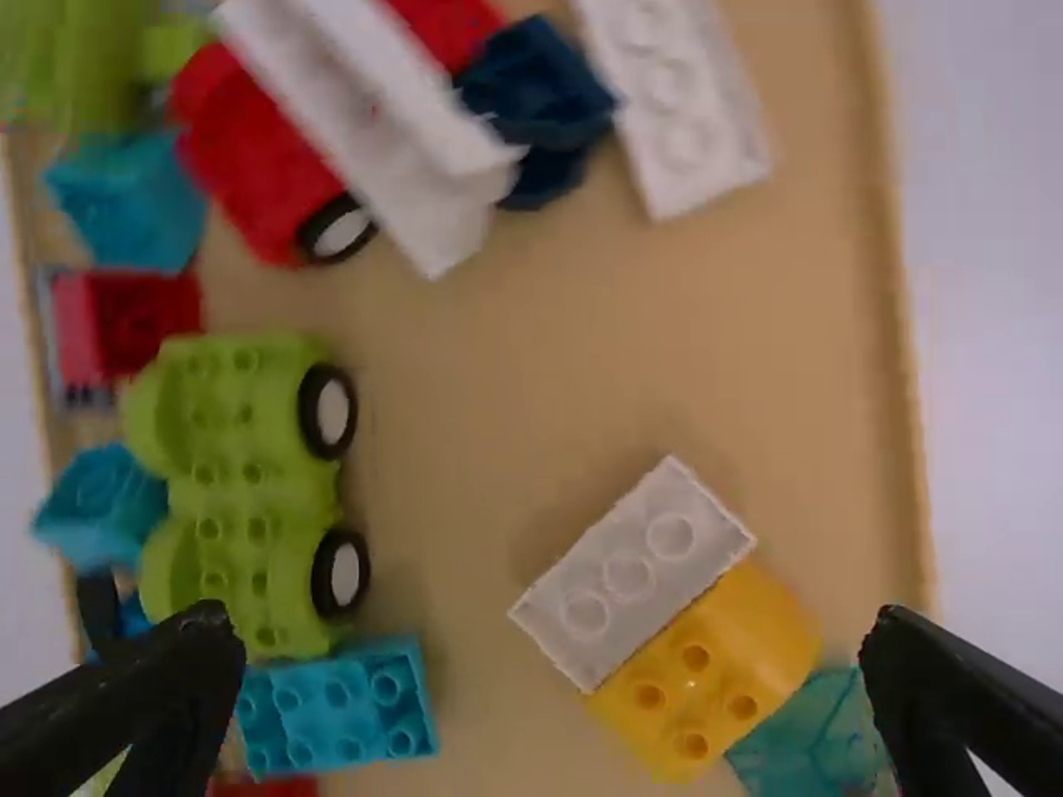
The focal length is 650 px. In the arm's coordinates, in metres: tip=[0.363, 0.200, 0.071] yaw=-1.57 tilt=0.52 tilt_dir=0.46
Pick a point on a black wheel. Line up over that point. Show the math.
Black wheel: pixel (341, 228)
Going straight down, the gripper lands at: (625, 533)
Offset right in the image ≈ -0.079 m
Offset up in the image ≈ 0.085 m
Image right, in the arm's axes = (cos(yaw), sin(yaw)) = (cos(-1.57), sin(-1.57)) = (0.001, -1.000)
Image up, in the arm's axes = (-sin(yaw), cos(yaw)) = (1.000, 0.001)
Move = offset right · image right + offset up · image up = -0.079 · (0.001, -1.000) + 0.085 · (1.000, 0.001) = (0.085, 0.079) m
Target = tip + move = (0.363, 0.200) + (0.085, 0.079) = (0.448, 0.279) m
Length of the move = √(0.085² + 0.079²) = 0.116 m
Lined up already (within 0.02 m)? 0.116 ≥ 0.02, so no
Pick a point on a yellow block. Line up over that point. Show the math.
Yellow block: pixel (733, 656)
Going straight down, the gripper lands at: (625, 533)
Offset right in the image ≈ 0.028 m
Offset up in the image ≈ -0.029 m
Image right, in the arm's axes = (cos(yaw), sin(yaw)) = (cos(-1.57), sin(-1.57)) = (0.001, -1.000)
Image up, in the arm's axes = (-sin(yaw), cos(yaw)) = (1.000, 0.001)
Move = offset right · image right + offset up · image up = 0.028 · (0.001, -1.000) + (-0.029) · (1.000, 0.001) = (-0.029, -0.028) m
Target = tip + move = (0.363, 0.200) + (-0.029, -0.028) = (0.334, 0.172) m
Length of the move = √((-0.029)² + (-0.028)²) = 0.040 m
Lined up already (within 0.02 m)? 0.040 ≥ 0.02, so no
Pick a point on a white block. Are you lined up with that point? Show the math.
White block: pixel (661, 547)
Going straight down, the gripper lands at: (625, 533)
Offset right in the image ≈ 0.009 m
Offset up in the image ≈ -0.003 m
Image right, in the arm's axes = (cos(yaw), sin(yaw)) = (cos(-1.57), sin(-1.57)) = (0.001, -1.000)
Image up, in the arm's axes = (-sin(yaw), cos(yaw)) = (1.000, 0.001)
Move = offset right · image right + offset up · image up = 0.009 · (0.001, -1.000) + (-0.003) · (1.000, 0.001) = (-0.003, -0.009) m
Target = tip + move = (0.363, 0.200) + (-0.003, -0.009) = (0.360, 0.191) m
Length of the move = √((-0.003)² + (-0.009)²) = 0.009 m
Lined up (within 0.02 m)? 0.009 < 0.02, so yes
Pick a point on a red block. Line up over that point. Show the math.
Red block: pixel (117, 316)
Going straight down, the gripper lands at: (625, 533)
Offset right in the image ≈ -0.150 m
Offset up in the image ≈ 0.062 m
Image right, in the arm's axes = (cos(yaw), sin(yaw)) = (cos(-1.57), sin(-1.57)) = (0.001, -1.000)
Image up, in the arm's axes = (-sin(yaw), cos(yaw)) = (1.000, 0.001)
Move = offset right · image right + offset up · image up = -0.150 · (0.001, -1.000) + 0.062 · (1.000, 0.001) = (0.062, 0.150) m
Target = tip + move = (0.363, 0.200) + (0.062, 0.150) = (0.425, 0.350) m
Length of the move = √(0.062² + 0.150²) = 0.162 m
Lined up already (within 0.02 m)? 0.162 ≥ 0.02, so no
